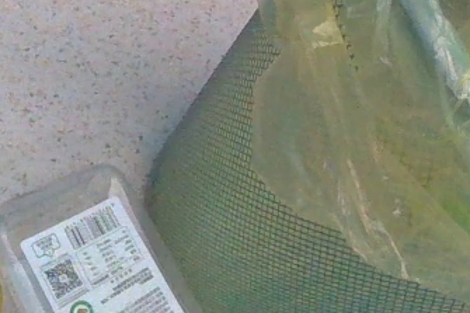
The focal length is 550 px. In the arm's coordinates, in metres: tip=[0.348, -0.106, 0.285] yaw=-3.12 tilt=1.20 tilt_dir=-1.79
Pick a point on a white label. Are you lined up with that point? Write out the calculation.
White label: pixel (110, 296)
Spot straight below the gripper: below the picture
Error right in the picture: about 0.035 m
Error up in the picture: about 0.055 m
Picture right, in the arm's axes = (cos(yaw), sin(yaw)) = (cos(-3.12), sin(-3.12)) = (-1.000, -0.022)
Picture up, in the arm's axes = (-sin(yaw), cos(yaw)) = (0.022, -1.000)
Move = error right * picture right + error up * picture up = 0.035 * (-1.000, -0.022) + 0.055 * (0.022, -1.000) = (-0.034, -0.056) m
New position = tip + move = (0.348, -0.106) + (-0.034, -0.056) = (0.314, -0.162) m
Distance to move = sqrt((-0.034)^2 + (-0.056)^2) = 0.066 m
Lined up (within 0.02 m)? 0.066 >= 0.02, so no
